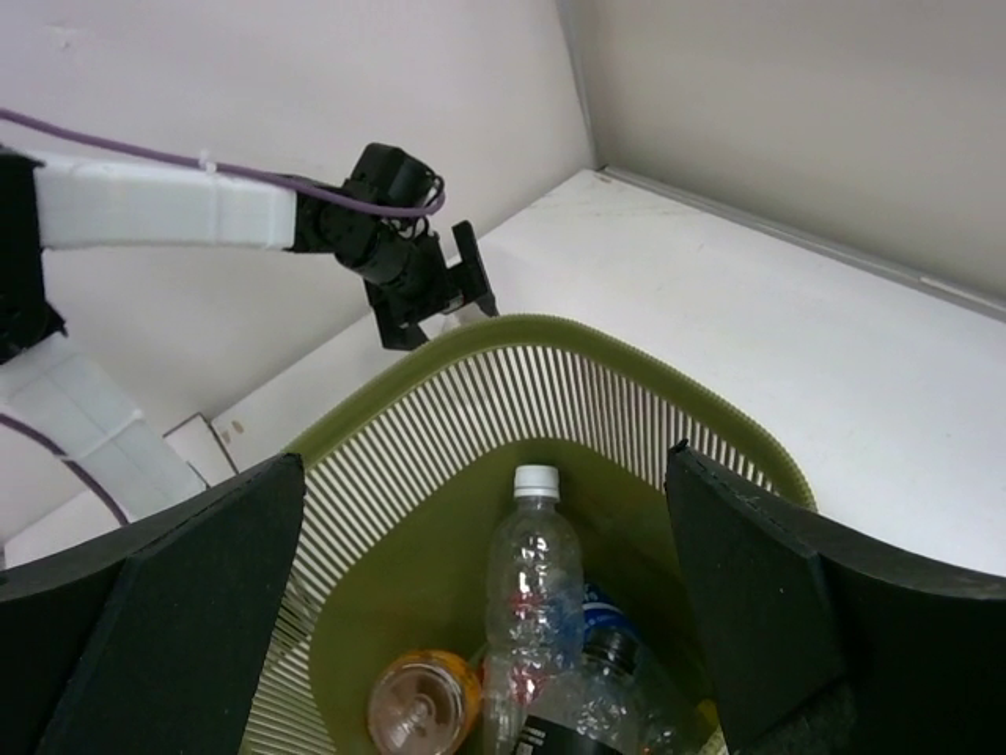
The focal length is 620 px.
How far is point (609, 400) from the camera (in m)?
0.355
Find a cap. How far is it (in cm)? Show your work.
Location: (532, 478)
Opposite edges: (514, 482), (558, 482)
Size in the image = 558 - 514 = 44 px
Physical size ≈ 3.0 cm
Distance from the camera = focal length * physical size / size in the image = 620 * 3.0 / 44 = 42.3 cm
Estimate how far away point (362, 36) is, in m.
0.747
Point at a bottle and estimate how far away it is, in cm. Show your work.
Location: (536, 570)
Opposite edges: (488, 609), (582, 612)
Size in the image = sqrt((582 - 488)^2 + (612 - 609)^2) = 94 px
Physical size ≈ 6.1 cm
Distance from the camera = focal length * physical size / size in the image = 620 * 6.1 / 94 = 40.2 cm
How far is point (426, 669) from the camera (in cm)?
38.1
